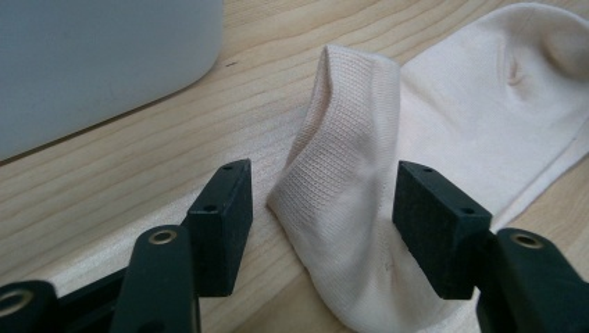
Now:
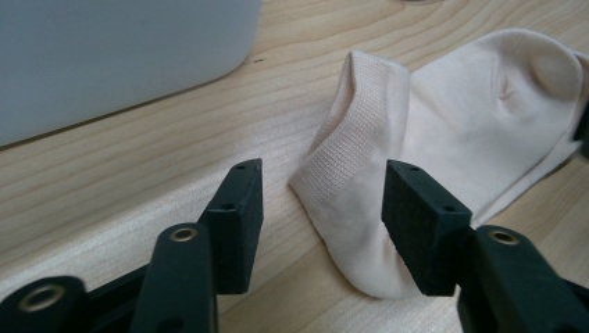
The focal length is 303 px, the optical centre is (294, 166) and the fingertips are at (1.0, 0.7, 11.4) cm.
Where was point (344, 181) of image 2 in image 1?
[324, 201]
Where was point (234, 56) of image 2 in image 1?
[198, 62]
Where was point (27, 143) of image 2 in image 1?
out of view
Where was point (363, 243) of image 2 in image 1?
[350, 273]
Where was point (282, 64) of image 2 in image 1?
[258, 66]
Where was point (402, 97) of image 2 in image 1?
[390, 95]
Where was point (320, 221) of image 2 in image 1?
[301, 247]
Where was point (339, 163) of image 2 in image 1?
[317, 180]
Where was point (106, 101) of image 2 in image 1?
[50, 127]
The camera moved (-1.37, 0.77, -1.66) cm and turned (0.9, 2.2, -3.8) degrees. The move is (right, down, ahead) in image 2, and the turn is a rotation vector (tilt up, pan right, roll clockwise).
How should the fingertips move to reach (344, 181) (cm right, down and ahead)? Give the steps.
Same point in image 1: (324, 201)
Lens distortion: small
Corrected for the turn = (324, 201) rotated by (-0.9, -2.2, 3.8) degrees = (310, 207)
Shift in x = 310 - 344 = -34 px
Pixels from centre = 310 - 294 = 16 px
Depth = (focal length * move right - pixels from centre * move ahead) / shift = (303 * (-1.37) - 16 * (-1.66)) / (-34) = (-415.11 - (-26.56)) / (-34) = -388.55 / (-34) = 11.4 cm
Right of the camera = (x - centre x) * depth / focal length = (344 - 294) * 11.4 / 303 = 1.9 cm
Down from the camera = (y - centre y) * depth / focal length = (181 - 166) * 11.4 / 303 = 0.6 cm
From the fingertips = (right, down, depth) - fingertips = (1.9, 0.6, 11.4) - (1.0, 0.7, 11.4) = (0.9, -0.1, 0.0) cm
Between the fingers? yes
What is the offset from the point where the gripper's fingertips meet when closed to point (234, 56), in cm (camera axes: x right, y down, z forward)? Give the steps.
Same point in image 1: (198, 62)
Lens distortion: small
Corrected for the turn = (198, 62) rotated by (-0.9, -2.2, 3.8) degrees = (193, 59)
Shift in x = 193 - 234 = -41 px
Pixels from centre = 193 - 294 = -101 px
Depth = (focal length * move right - pixels from centre * move ahead) / shift = (303 * (-1.37) - (-101) * (-1.66)) / (-41) = (-415.11 - 167.66) / (-41) = -582.77 / (-41) = 14.2 cm
Right of the camera = (x - centre x) * depth / focal length = (234 - 294) * 14.2 / 303 = -2.8 cm
Down from the camera = (y - centre y) * depth / focal length = (56 - 166) * 14.2 / 303 = -5.2 cm
From the fingertips = (right, down, depth) - fingertips = (-2.8, -5.2, 14.2) - (1.0, 0.7, 11.4) = (-3.8, -5.9, 2.8) cm
Between the fingers? no
